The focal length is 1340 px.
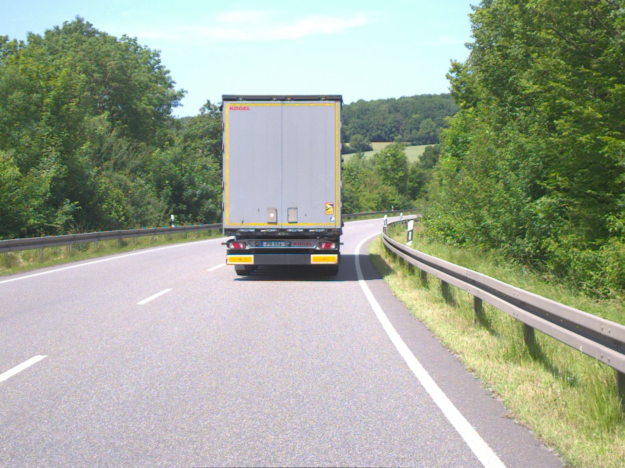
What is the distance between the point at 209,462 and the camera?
26.6 feet

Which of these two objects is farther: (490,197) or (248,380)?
(490,197)

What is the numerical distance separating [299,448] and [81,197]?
5037 centimetres

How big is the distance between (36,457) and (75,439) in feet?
2.46

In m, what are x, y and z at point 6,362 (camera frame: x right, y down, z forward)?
(-3.03, 1.27, 13.20)

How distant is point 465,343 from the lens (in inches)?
577

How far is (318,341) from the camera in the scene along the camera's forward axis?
616 inches

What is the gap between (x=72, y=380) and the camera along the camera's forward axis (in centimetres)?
1183

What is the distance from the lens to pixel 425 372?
12593 mm

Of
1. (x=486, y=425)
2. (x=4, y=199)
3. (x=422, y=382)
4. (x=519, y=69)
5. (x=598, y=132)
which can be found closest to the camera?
(x=486, y=425)

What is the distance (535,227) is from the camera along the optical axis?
32.8m

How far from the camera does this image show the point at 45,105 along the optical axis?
5133 centimetres

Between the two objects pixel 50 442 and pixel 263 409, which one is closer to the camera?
pixel 50 442

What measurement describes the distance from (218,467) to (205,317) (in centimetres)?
1098

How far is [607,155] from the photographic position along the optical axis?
2916 cm

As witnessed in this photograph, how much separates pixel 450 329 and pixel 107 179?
44737mm

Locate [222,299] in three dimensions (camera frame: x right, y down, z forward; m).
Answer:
(-1.52, 1.10, 22.55)

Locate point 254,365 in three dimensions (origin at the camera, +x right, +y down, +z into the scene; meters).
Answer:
(-0.57, 1.29, 13.20)

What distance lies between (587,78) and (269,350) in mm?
16335

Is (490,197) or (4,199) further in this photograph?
(4,199)

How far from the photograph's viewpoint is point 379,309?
2008 centimetres

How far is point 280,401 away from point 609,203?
1612 centimetres

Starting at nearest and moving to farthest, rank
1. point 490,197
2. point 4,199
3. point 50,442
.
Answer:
1. point 50,442
2. point 490,197
3. point 4,199
